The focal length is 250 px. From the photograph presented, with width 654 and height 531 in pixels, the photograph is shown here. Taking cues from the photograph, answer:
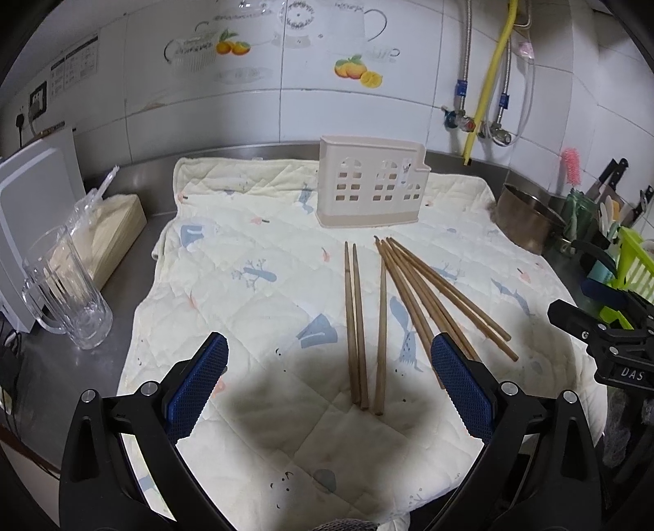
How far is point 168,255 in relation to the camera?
1.001 ft

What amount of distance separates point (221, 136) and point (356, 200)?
0.294m

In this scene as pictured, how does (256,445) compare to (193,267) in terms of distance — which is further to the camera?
(193,267)

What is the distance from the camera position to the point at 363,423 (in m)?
0.178

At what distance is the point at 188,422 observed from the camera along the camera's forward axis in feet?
0.205

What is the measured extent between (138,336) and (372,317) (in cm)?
26.9

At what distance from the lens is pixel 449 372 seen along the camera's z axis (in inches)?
3.42

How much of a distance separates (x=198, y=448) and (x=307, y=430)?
9.5 centimetres

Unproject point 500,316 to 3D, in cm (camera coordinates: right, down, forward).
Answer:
(23.1, 7.2, 27.8)

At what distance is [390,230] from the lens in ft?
1.375

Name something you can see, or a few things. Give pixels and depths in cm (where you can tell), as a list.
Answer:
- glass mug [68, 294]
- beige plastic utensil holder [370, 182]: 37.6 cm
- wrapped pale block [110, 233]
- cream quilted mat [245, 294]: 28.4 cm

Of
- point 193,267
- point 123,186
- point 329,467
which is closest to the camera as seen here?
point 329,467

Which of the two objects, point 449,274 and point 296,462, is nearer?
point 296,462

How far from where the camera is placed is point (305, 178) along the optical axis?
463 mm

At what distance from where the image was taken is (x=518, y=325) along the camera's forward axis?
0.868ft

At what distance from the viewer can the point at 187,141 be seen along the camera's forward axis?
40.0 centimetres

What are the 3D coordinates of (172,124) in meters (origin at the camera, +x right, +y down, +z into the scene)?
(-0.308, -0.273, 0.368)

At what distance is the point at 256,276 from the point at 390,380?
199 millimetres
